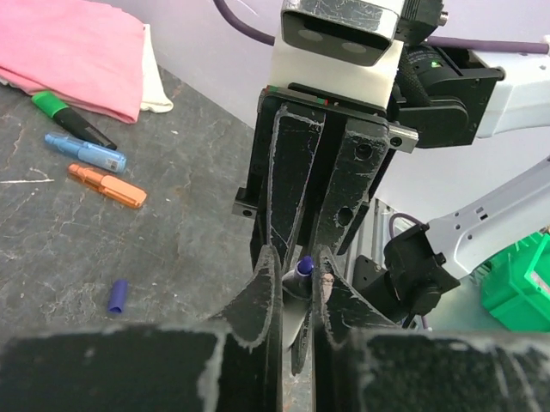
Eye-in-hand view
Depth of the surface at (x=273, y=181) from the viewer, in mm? Approx. 176 millimetres
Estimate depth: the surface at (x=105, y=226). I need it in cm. Approx. 40.7 centimetres
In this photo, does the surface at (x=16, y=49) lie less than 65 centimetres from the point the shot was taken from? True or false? True
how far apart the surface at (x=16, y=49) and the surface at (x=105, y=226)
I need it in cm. Approx. 25.4 centimetres
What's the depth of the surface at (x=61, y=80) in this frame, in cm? Approx. 48.3 centimetres
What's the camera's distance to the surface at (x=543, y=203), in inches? Approx. 13.8 inches
